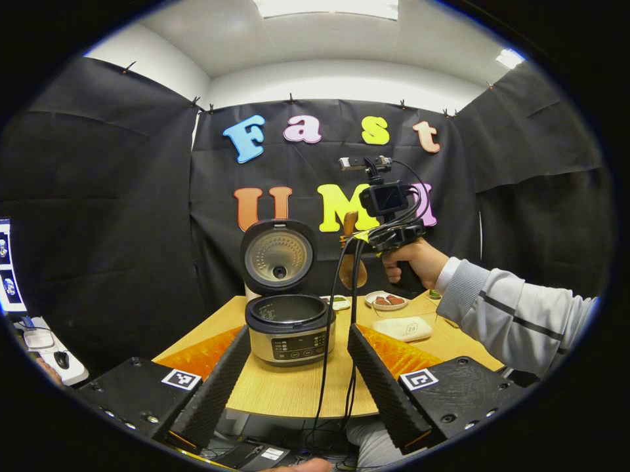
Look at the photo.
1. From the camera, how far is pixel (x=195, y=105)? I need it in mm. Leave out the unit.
933
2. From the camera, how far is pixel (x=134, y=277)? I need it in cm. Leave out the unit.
65.1
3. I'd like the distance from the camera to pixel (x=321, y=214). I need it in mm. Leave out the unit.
1100
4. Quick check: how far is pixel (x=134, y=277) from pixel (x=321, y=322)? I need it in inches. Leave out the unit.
32.9
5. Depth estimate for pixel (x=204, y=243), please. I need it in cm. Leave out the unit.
102.6
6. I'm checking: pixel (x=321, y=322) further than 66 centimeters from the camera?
Nope.
